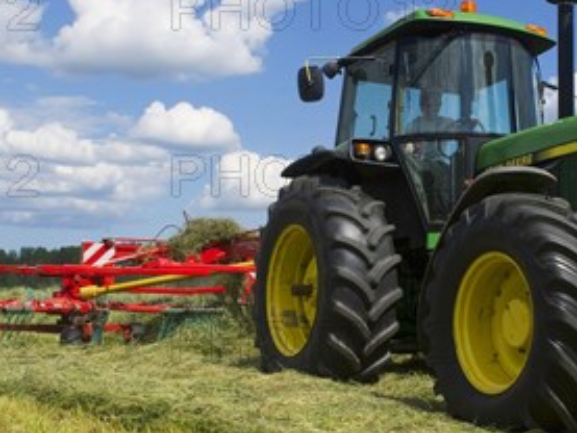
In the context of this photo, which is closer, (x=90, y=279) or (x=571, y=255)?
(x=571, y=255)

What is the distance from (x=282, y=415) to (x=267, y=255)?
9.56 feet

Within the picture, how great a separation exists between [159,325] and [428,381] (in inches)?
164

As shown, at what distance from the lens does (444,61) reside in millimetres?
7262

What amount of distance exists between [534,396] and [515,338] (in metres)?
0.63

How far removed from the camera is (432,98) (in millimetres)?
7324

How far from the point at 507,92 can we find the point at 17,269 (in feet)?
17.3

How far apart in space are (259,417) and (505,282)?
1.56m

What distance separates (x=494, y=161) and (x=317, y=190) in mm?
1371

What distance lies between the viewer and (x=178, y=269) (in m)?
9.89

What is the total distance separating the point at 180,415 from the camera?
5636 millimetres

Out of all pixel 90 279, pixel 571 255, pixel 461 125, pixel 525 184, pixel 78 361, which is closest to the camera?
pixel 571 255

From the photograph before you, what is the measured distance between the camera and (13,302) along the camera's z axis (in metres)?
10.9

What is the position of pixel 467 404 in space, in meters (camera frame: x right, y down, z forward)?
(0.96, 1.01, 5.40)

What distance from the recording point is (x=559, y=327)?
4.81 m

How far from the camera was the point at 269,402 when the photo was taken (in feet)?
19.2

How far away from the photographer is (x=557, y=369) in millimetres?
4797

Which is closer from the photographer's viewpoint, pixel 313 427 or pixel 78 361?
pixel 313 427

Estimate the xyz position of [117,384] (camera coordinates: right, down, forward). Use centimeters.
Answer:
(-112, 111, 689)

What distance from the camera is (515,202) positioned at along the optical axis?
5.33m

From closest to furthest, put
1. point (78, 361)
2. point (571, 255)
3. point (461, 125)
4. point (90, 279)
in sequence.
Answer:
1. point (571, 255)
2. point (461, 125)
3. point (78, 361)
4. point (90, 279)

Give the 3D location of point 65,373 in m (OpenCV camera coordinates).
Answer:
(-1.64, 1.17, 7.74)

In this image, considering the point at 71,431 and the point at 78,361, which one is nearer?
the point at 71,431
